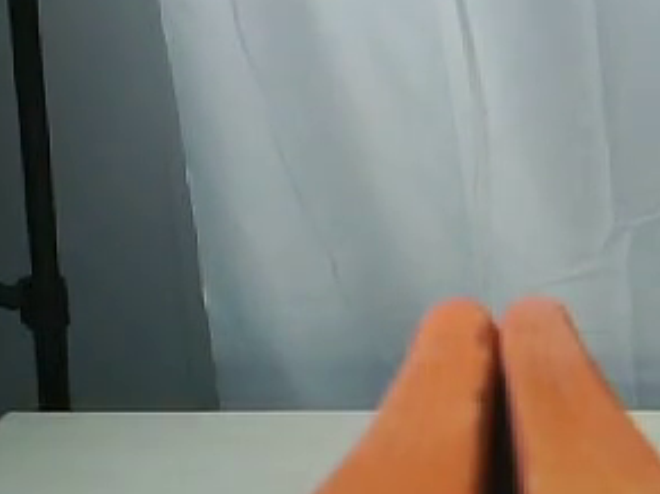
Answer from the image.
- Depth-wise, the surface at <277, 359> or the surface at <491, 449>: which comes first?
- the surface at <491, 449>
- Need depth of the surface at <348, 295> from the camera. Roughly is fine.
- 779 millimeters
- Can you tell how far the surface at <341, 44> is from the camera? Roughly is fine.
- 726 millimeters
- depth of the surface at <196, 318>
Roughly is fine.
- 819 millimeters
